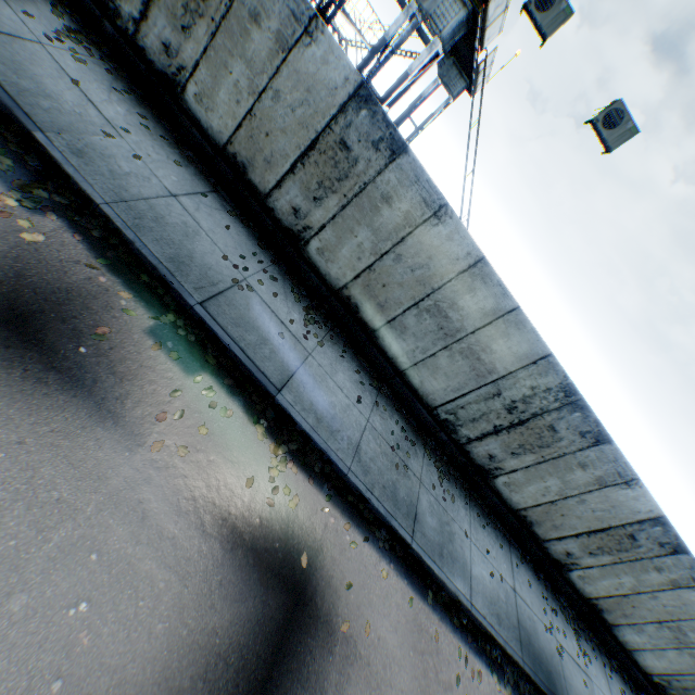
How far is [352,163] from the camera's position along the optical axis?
6492 mm

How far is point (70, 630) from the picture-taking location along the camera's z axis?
113 inches

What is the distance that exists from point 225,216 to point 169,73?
2833mm

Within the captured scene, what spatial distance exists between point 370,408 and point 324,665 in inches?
166

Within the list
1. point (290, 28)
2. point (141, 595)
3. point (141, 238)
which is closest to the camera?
point (141, 595)

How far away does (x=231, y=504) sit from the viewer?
14.5 feet

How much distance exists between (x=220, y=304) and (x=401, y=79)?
8.68 meters

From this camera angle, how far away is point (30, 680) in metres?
2.61

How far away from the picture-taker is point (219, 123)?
6859 mm

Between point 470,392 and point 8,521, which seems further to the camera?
point 470,392

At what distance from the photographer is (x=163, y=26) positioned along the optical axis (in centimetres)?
638

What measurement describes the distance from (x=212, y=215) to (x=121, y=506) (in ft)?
17.3

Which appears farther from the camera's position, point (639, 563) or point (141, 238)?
point (639, 563)

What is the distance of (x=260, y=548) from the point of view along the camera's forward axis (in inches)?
173

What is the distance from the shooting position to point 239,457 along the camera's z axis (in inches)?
190

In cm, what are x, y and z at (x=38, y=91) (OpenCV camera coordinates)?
(-454, -376, 511)

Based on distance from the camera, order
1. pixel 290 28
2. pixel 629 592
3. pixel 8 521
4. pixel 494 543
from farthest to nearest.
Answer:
1. pixel 629 592
2. pixel 494 543
3. pixel 290 28
4. pixel 8 521

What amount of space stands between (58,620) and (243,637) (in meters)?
1.81

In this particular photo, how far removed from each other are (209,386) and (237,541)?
6.82 ft

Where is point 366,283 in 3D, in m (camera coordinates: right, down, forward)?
(0.41, -1.37, 7.48)

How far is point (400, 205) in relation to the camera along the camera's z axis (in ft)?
21.6

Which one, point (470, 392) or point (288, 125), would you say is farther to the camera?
point (470, 392)

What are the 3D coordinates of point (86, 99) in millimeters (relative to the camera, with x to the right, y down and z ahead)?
(-4330, -4114, 5762)
